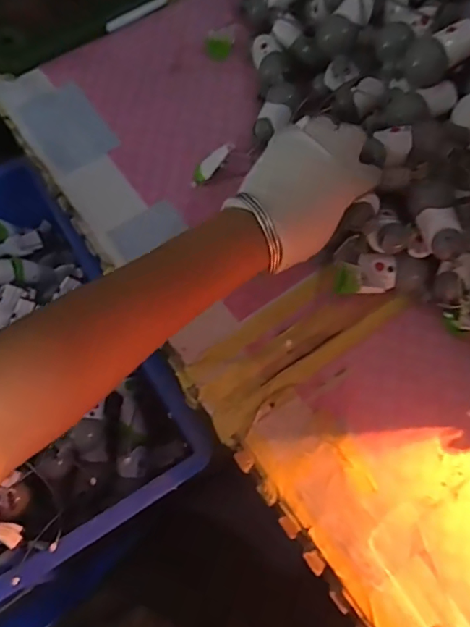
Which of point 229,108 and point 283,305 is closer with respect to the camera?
point 283,305

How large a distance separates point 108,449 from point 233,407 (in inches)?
7.30

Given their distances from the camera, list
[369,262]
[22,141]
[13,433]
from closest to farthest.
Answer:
[13,433] < [369,262] < [22,141]

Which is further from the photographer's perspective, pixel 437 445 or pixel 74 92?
pixel 74 92

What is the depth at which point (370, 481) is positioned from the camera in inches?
15.10

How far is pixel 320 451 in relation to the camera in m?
0.395

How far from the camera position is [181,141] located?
0.518 m

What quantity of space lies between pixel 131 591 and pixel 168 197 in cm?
37.6

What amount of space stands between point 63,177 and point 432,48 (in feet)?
1.162

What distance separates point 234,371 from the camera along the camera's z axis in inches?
16.69

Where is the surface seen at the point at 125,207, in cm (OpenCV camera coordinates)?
(-10.6, -10.3, 48.7)

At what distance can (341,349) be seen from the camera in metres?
0.427

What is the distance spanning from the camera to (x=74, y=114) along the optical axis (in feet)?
1.743

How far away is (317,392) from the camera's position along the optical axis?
1.359 feet

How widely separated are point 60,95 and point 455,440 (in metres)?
0.518

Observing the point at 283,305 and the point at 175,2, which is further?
the point at 175,2

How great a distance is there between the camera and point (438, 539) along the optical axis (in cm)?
37.2

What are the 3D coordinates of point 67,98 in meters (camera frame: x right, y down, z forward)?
(-0.181, -0.232, 0.543)

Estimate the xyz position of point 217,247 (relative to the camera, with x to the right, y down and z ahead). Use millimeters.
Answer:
(-12, -44, 335)

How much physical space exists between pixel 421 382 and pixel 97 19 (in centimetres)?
53.1

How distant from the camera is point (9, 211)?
1.987 ft

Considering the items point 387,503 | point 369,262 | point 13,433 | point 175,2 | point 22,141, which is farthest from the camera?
point 175,2

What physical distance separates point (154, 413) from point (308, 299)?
221 mm
